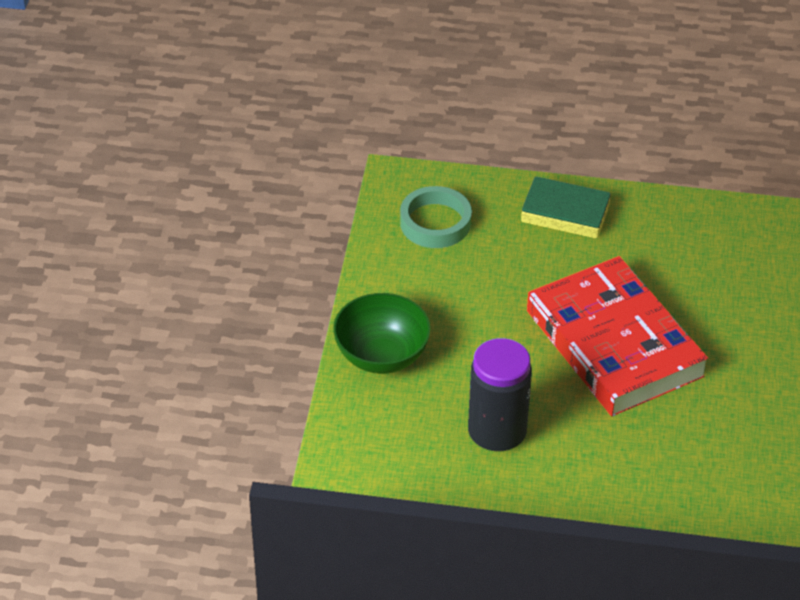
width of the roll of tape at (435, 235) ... 0.09 meters
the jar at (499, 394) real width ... 0.07 meters
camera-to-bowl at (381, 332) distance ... 2.47 meters
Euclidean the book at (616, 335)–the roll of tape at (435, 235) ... 0.30 meters
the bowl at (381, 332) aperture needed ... 0.12 meters
